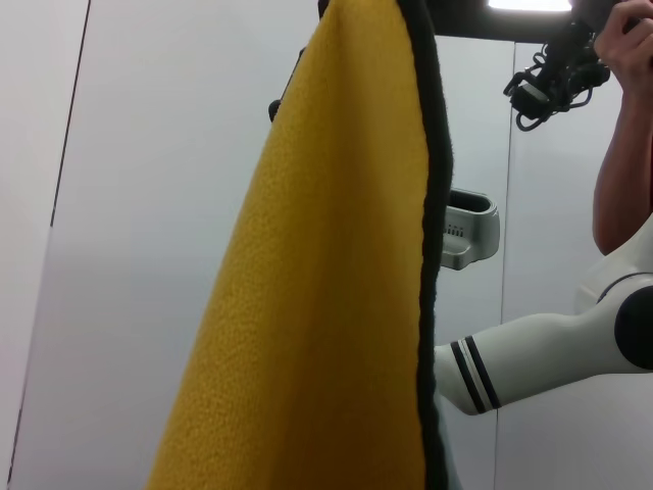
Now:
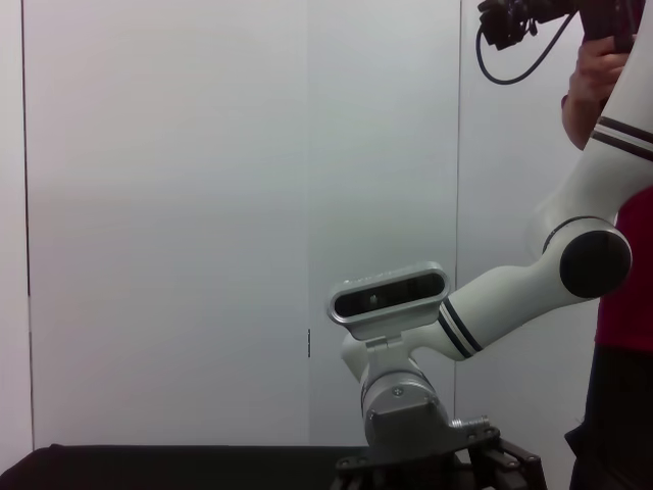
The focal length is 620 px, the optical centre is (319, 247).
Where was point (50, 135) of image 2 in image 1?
[87, 192]
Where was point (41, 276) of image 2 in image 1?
[46, 341]
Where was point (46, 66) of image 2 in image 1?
[96, 125]
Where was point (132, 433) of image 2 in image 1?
out of view
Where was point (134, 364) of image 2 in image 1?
[130, 459]
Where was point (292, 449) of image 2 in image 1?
out of view
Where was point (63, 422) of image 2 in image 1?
out of view
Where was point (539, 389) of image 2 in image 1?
out of view
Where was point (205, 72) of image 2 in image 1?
[257, 147]
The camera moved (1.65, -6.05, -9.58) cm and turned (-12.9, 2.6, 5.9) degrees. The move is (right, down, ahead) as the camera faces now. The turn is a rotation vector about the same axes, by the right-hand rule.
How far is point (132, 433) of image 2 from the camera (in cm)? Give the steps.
In image 1: out of view, so can't triangulate
Estimated depth ≈ 88.1 cm
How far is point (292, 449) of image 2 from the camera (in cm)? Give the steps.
In image 1: out of view, so can't triangulate
Estimated depth ≈ 88.1 cm
